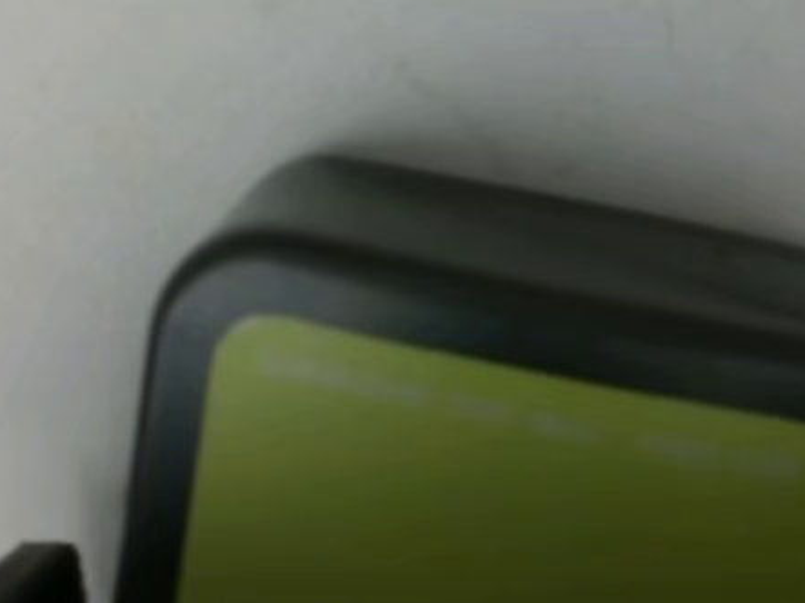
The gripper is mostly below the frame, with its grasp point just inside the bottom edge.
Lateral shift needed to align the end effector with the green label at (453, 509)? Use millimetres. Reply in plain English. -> It comes to 2 mm left.
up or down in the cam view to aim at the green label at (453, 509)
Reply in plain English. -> The gripper should go up.
